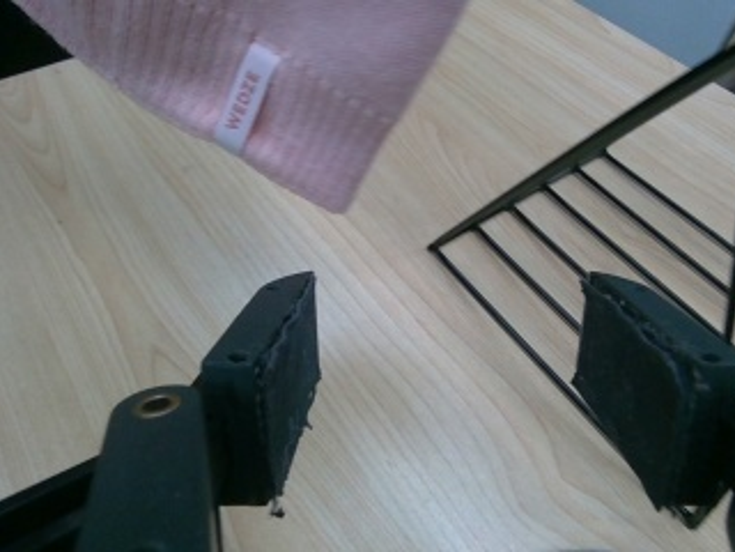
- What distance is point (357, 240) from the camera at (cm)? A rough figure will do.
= 31
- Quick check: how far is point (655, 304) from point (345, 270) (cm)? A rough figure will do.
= 22
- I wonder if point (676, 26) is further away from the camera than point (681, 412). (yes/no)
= yes
